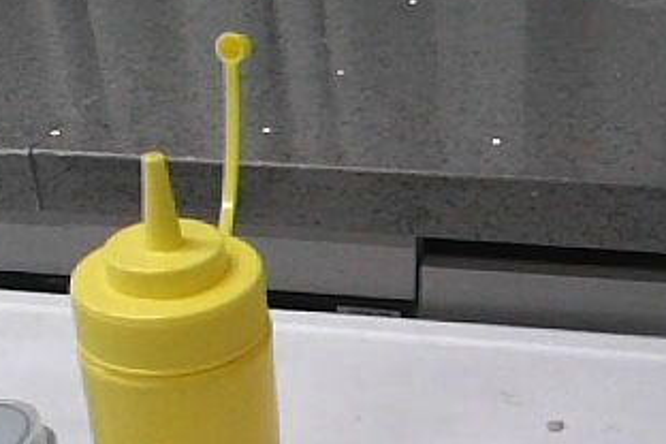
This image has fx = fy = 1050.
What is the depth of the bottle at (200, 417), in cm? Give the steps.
Actual size ≈ 5.9 cm
Endpoints: (93, 433), (275, 407)
Size in pixels = √((275 - 93)² + (433 - 407)²) = 184 px
Distance = focal length × actual size / size in pixels = 1050 × 5.9 / 184 = 33.7 cm
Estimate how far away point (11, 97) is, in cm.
68.4
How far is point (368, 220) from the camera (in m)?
0.583
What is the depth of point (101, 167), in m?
0.598
